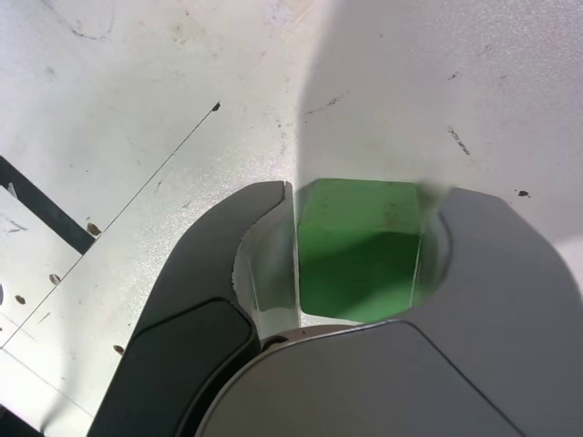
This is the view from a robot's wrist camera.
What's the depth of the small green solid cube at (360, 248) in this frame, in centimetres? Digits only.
11
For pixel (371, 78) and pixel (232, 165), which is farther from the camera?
pixel (232, 165)
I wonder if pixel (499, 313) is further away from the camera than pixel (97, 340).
No
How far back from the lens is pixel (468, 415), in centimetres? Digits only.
5
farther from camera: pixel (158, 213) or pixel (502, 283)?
pixel (158, 213)
